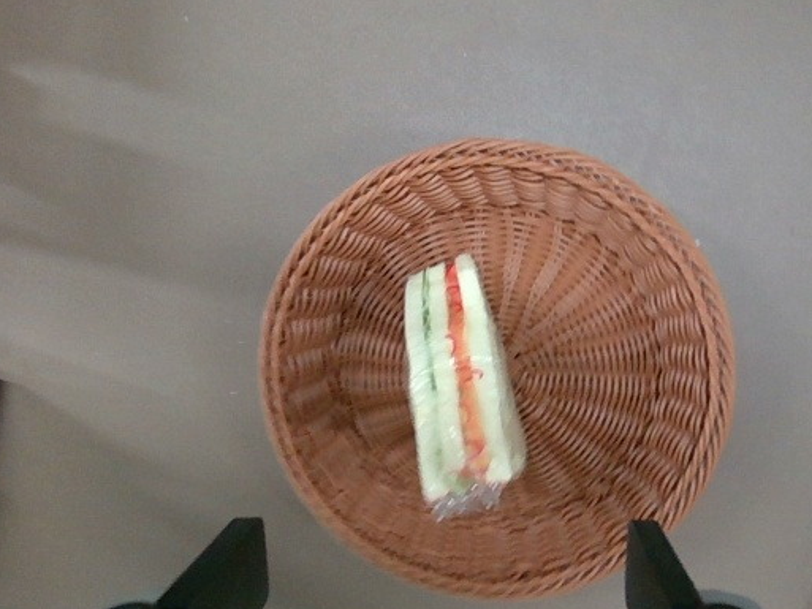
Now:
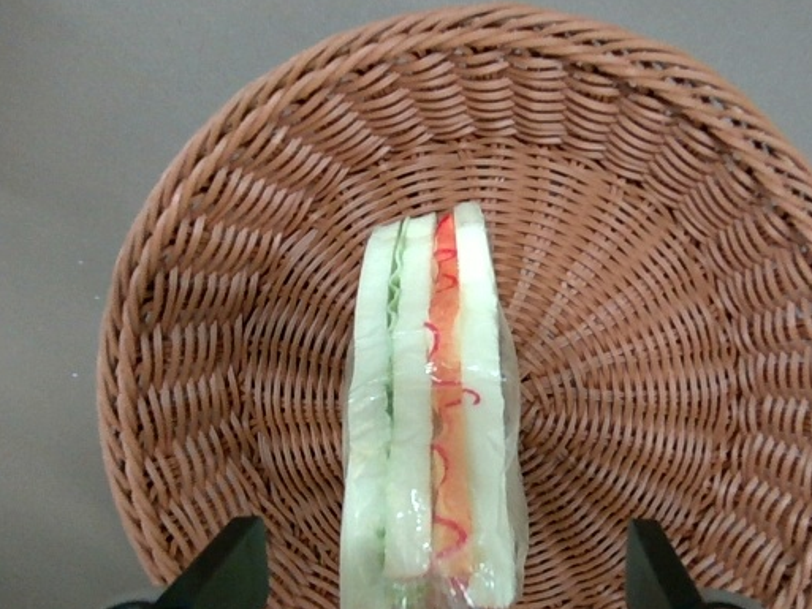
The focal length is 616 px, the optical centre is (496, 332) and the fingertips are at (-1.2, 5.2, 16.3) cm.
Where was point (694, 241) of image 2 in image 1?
[613, 252]
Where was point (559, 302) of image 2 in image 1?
[530, 306]
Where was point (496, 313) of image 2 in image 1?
[487, 323]
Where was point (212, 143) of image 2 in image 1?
[308, 245]
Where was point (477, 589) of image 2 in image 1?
[490, 472]
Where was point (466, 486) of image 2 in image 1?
[479, 422]
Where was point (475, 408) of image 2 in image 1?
[480, 380]
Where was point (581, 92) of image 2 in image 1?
[521, 179]
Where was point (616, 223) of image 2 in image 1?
[560, 250]
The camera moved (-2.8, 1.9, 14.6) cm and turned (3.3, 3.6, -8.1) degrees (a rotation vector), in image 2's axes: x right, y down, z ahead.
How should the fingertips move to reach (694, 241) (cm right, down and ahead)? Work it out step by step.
Same point in image 1: (613, 252)
Lens distortion: small
With the camera's turn undone = (613, 252) rotated by (-3.3, -3.6, 8.1) degrees = (580, 303)
Disparity in x = 580 - 694 = -114 px
Pixels from centre = 580 - 496 = 84 px
Depth = (focal length * move right - pixels from centre * move ahead) / disparity = (616 * (-2.8) - 84 * 14.6) / (-114) = (-1724.8 - 1226.4) / (-114) = -2951.2 / (-114) = 25.9 cm
Right of the camera = (x - centre x) * depth / focal length = (694 - 496) * 25.9 / 616 = 8.3 cm
Down from the camera = (y - centre y) * depth / focal length = (241 - 332) * 25.9 / 616 = -3.8 cm
From the fingertips = (right, down, depth) - fingertips = (8.3, -3.8, 25.9) - (-1.2, 5.2, 16.3) = (9.5, -9.0, 9.6) cm
Between the fingers? no
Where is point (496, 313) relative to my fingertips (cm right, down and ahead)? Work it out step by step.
Same point in image 1: (487, 323)
Lens distortion: small
With the camera's turn undone = (487, 323) rotated by (-3.3, -3.6, 8.1) degrees = (447, 354)
Disparity in x = 447 - 496 = -49 px
Pixels from centre = 447 - 496 = -49 px
Depth = (focal length * move right - pixels from centre * move ahead) / disparity = (616 * (-2.8) - (-49) * 14.6) / (-49) = (-1724.8 - (-715.4)) / (-49) = -1009.4 / (-49) = 20.6 cm
Right of the camera = (x - centre x) * depth / focal length = (496 - 496) * 20.6 / 616 = 0.0 cm
Down from the camera = (y - centre y) * depth / focal length = (313 - 332) * 20.6 / 616 = -0.6 cm
From the fingertips = (right, down, depth) - fingertips = (0.0, -0.6, 20.6) - (-1.2, 5.2, 16.3) = (1.2, -5.8, 4.3) cm
Between the fingers? no
